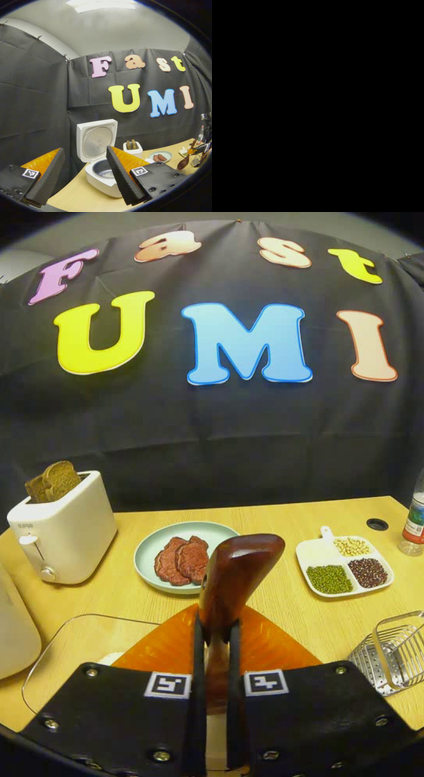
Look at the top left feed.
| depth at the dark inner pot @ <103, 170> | 449 millimetres |
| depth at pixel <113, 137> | 562 millimetres |
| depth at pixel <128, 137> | 938 millimetres |
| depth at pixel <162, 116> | 906 millimetres |
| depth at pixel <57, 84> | 1008 millimetres |
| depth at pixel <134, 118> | 969 millimetres |
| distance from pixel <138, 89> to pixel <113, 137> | 705 millimetres |
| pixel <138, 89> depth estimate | 1019 millimetres |
